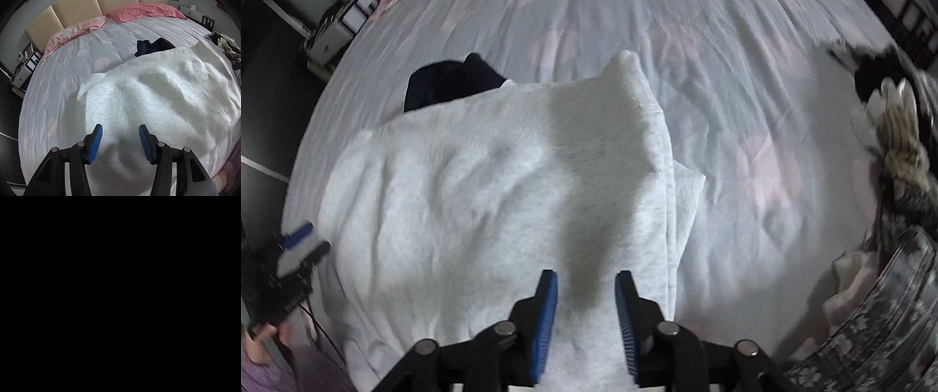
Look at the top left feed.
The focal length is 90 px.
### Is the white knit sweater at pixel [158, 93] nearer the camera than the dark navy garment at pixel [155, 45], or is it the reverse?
The white knit sweater is closer.

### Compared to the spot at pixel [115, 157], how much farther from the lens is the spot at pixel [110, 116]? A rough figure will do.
It's 3 centimetres deeper.

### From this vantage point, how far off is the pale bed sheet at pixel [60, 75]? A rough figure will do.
I'd say 34 centimetres.

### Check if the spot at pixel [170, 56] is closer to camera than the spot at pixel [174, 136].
no

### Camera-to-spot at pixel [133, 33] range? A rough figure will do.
Somewhere near 37 centimetres.

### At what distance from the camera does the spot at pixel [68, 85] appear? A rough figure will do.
Somewhere near 29 centimetres.

